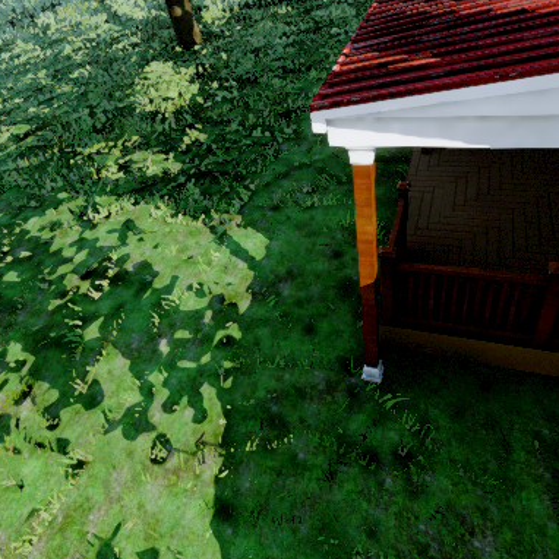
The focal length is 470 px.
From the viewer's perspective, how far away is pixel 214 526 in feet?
14.5

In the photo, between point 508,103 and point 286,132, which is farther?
point 286,132

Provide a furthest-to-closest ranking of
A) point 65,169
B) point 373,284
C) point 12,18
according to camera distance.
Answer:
point 12,18 → point 65,169 → point 373,284

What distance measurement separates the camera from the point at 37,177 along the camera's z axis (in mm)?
10146

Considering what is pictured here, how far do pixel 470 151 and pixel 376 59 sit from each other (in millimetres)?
4610

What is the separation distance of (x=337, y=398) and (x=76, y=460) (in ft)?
9.52

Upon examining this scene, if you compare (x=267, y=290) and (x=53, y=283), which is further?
(x=53, y=283)

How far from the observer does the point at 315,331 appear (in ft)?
19.2

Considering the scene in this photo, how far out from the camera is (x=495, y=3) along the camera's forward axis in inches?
142

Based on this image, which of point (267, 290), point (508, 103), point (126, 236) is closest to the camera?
point (508, 103)

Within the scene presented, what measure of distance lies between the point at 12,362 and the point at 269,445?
12.6 ft

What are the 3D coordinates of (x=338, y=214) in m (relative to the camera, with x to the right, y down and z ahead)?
(0.92, -1.06, 7.48)

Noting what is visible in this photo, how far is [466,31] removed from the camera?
3329 millimetres

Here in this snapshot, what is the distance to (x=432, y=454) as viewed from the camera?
461cm

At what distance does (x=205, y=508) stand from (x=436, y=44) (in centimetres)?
441

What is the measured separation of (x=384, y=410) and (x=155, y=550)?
8.36 feet

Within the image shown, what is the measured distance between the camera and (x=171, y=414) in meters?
5.31

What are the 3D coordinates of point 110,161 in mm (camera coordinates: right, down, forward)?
(-3704, -2589, 9853)

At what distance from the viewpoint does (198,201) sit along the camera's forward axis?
8.24 m

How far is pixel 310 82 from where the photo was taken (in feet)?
37.8

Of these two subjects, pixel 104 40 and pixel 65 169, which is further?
pixel 104 40

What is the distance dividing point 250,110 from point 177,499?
8811 millimetres

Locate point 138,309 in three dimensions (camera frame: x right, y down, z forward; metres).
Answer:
(-2.04, 0.41, 6.61)
